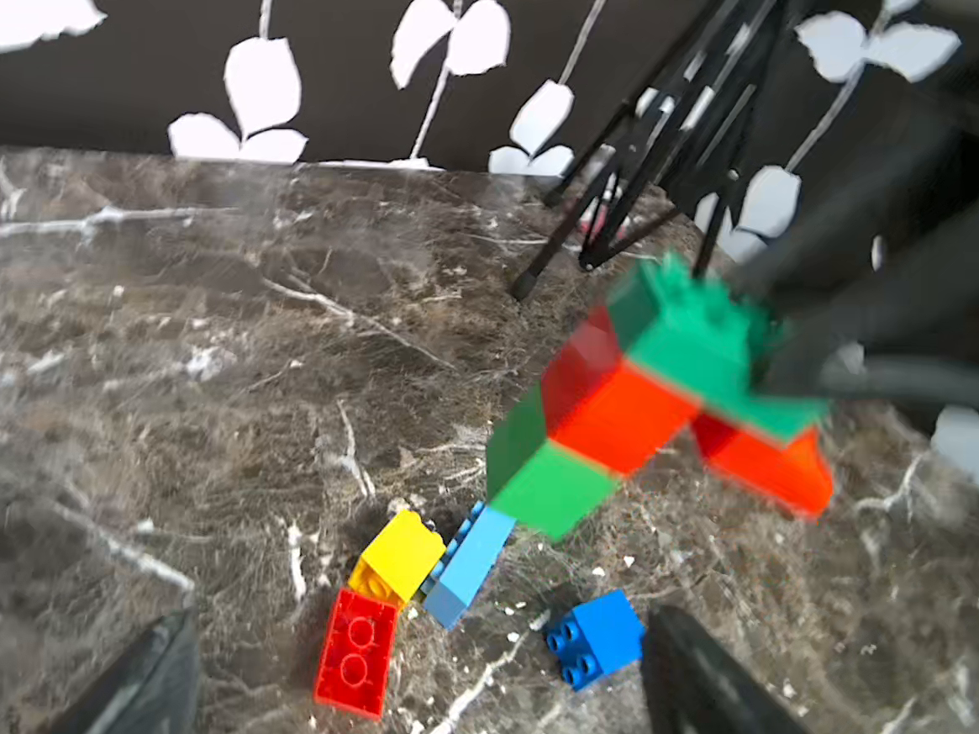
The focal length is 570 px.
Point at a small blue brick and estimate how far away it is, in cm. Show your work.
Position in the image: (592, 639)
Opposite edges: (558, 659), (637, 617)
Size in pixels = √((637 - 558)² + (659 - 617)²) = 89 px
Actual size ≈ 4.9 cm
Distance = focal length · actual size / size in pixels = 570 · 4.9 / 89 = 31.4 cm
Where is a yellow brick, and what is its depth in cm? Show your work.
Position in the image: (402, 555)
Opposite edges: (372, 542), (423, 579)
Size in pixels = √((423 - 372)² + (579 - 542)²) = 63 px
Actual size ≈ 3.2 cm
Distance = focal length · actual size / size in pixels = 570 · 3.2 / 63 = 29.0 cm
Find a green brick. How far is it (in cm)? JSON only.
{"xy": [547, 485], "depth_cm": 19.5}
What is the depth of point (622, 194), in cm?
56.7
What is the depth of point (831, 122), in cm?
72.9
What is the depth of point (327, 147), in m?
0.64
